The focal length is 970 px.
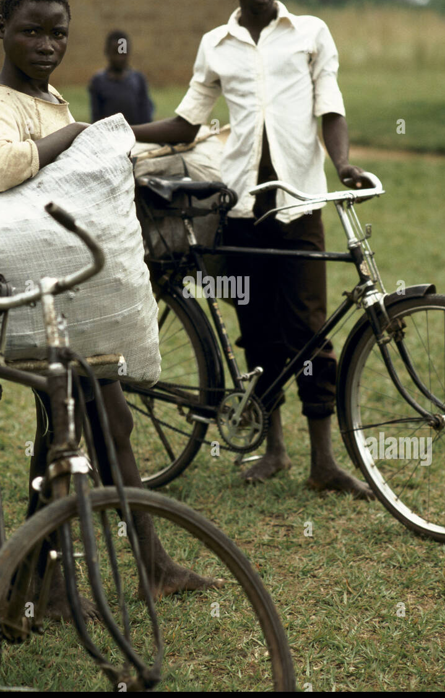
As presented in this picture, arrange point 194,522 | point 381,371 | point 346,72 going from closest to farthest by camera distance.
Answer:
1. point 194,522
2. point 381,371
3. point 346,72

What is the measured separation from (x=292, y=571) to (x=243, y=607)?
1.06 ft

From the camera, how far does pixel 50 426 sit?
9.42 feet

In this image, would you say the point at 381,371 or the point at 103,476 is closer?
the point at 103,476

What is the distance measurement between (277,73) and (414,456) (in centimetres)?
172

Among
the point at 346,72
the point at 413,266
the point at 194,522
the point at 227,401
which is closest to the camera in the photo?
the point at 194,522

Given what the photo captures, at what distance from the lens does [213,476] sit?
422cm

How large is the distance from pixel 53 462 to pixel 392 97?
1937 cm

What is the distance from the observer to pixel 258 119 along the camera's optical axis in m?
3.71

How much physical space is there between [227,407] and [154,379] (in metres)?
0.89

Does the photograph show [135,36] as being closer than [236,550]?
No

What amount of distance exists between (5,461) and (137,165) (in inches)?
59.6

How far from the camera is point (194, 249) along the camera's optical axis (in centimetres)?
369

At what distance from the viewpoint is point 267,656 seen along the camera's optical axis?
9.47ft

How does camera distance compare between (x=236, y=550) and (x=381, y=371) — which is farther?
(x=381, y=371)

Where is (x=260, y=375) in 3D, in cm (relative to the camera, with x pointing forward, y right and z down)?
(379, 15, 10)

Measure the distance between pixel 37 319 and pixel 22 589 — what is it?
2.30 feet

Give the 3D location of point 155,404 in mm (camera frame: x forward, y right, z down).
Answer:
(4168, -288, 238)

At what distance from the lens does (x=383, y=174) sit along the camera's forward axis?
12.3m

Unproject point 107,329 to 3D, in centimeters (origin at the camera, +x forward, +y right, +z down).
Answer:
(261, -31, -5)

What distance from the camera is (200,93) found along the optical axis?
3.88 metres

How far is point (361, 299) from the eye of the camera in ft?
11.3

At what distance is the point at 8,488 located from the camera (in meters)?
4.09
